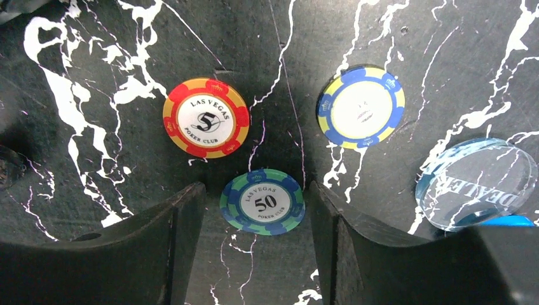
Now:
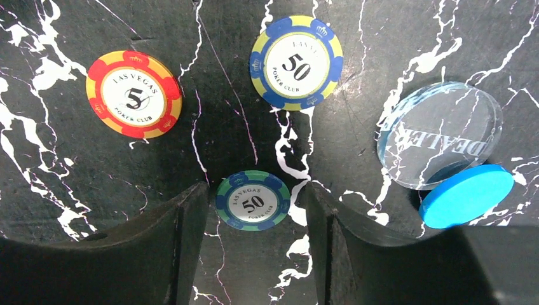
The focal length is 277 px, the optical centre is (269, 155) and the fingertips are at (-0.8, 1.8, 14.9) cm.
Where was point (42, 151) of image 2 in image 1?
[104, 158]
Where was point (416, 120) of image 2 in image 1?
[459, 169]
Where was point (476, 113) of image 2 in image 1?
[513, 169]
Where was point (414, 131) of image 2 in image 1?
[455, 179]
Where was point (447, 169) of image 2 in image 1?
[477, 215]
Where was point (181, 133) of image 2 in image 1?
[240, 156]
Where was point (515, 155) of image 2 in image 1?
[537, 209]
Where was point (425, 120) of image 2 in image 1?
[466, 170]
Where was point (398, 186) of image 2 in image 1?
[428, 225]
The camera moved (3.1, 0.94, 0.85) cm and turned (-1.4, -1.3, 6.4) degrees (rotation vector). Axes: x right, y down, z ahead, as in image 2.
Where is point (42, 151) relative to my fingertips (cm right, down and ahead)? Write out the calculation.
Same point in image 1: (104, 158)
Lens distortion: small
Without the rotation = (104, 158) rotated by (1.4, 1.3, -6.4) degrees = (113, 169)
Parallax in x = 113 - 42 = 71 px
Pixels from centre = 113 - 269 = -156 px
Depth = (focal length * move right - pixels from centre * move ahead) / parallax = (277 * 3.1 - (-156) * 0.85) / 71 = (858.7 - (-132.6)) / 71 = 991.3 / 71 = 14.0 cm
Right of the camera ≈ -11.7 cm
Down from the camera ≈ -0.2 cm
Offset = (right, down, depth) - fingertips = (-11.7, -0.2, 14.0) - (-0.8, 1.8, 14.9) = (-10.9, -2.0, -0.9) cm
Is that point where the fingertips would close? no
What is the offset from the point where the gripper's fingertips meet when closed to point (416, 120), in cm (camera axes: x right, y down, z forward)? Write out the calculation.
Same point in image 1: (459, 169)
Lens distortion: small
Without the rotation = (459, 169) rotated by (1.4, 1.3, -6.4) degrees = (468, 140)
Parallax in x = 468 - 416 = 52 px
Pixels from centre = 468 - 269 = 199 px
Depth = (focal length * move right - pixels from centre * move ahead) / parallax = (277 * 3.1 - 199 * 0.85) / 52 = (858.7 - 169.15) / 52 = 689.55 / 52 = 13.3 cm
Right of the camera = (x - centre x) * depth / focal length = (416 - 269) * 13.3 / 277 = 7.1 cm
Down from the camera = (y - centre y) * depth / focal length = (120 - 155) * 13.3 / 277 = -1.7 cm
Offset = (right, down, depth) - fingertips = (7.1, -1.7, 13.3) - (-0.8, 1.8, 14.9) = (7.9, -3.5, -1.6) cm
Is that point where the fingertips would close? no
